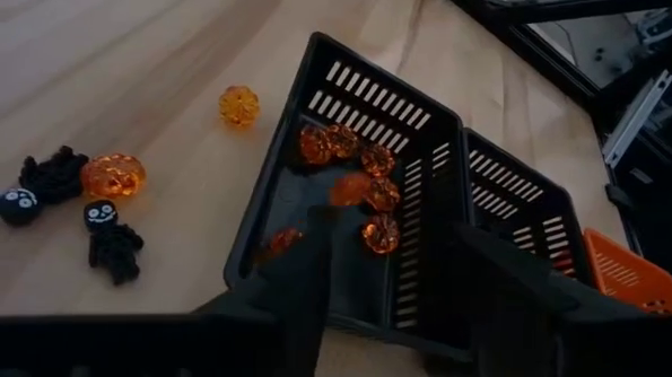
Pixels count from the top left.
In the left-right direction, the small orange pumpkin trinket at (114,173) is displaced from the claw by 12.0 centimeters left.
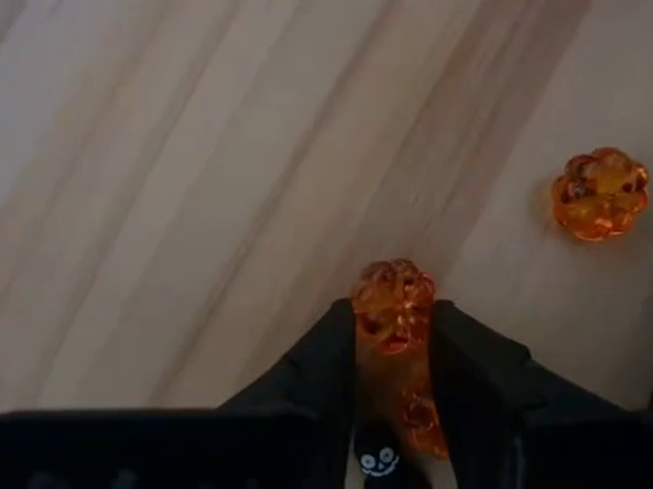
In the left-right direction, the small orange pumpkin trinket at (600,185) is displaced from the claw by 5.0 centimeters right.
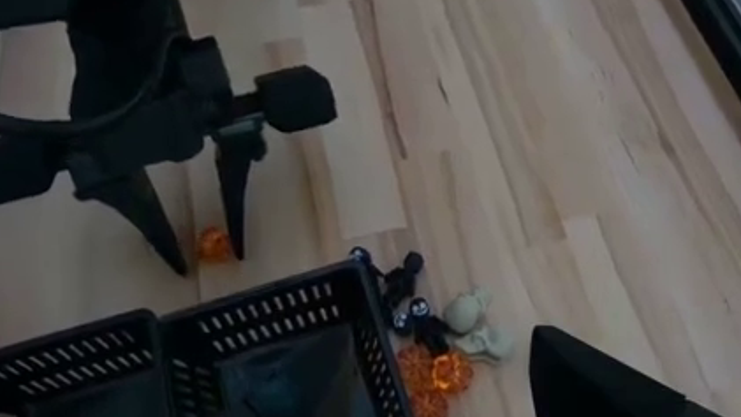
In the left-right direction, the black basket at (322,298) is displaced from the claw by 4.5 centimeters left.
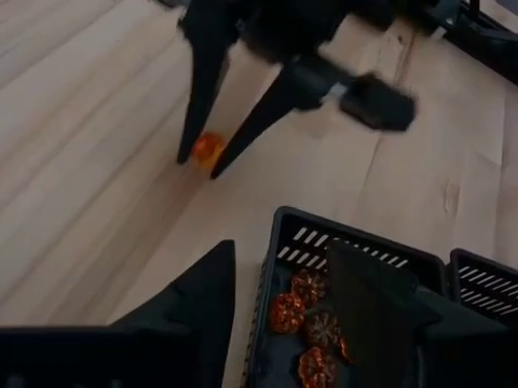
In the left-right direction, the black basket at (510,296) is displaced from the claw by 17.1 centimeters right.
